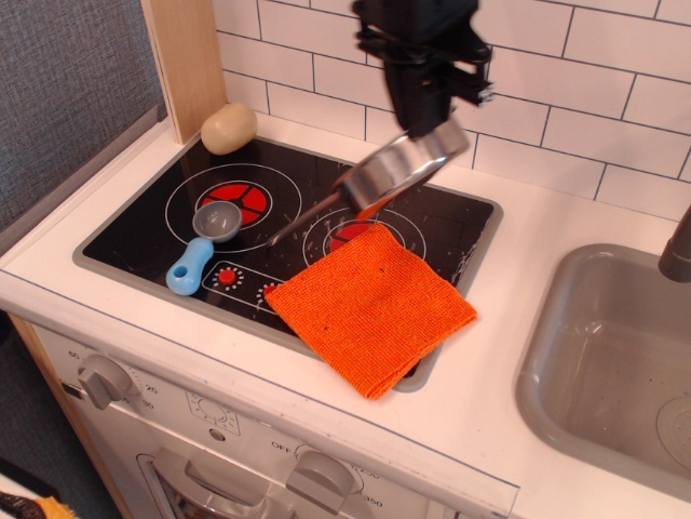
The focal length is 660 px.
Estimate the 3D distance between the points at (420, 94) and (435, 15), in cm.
4.2
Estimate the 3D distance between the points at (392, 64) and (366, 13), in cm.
3.4
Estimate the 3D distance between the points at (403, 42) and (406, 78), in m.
0.033
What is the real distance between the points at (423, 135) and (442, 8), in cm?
7.6
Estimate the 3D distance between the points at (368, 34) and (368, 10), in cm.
1.9
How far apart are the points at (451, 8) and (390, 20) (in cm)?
3.2
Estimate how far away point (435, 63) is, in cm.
34.9
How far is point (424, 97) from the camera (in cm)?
36.0
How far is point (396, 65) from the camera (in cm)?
36.7
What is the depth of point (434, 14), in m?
0.337
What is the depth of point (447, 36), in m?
0.339
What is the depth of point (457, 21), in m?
0.346
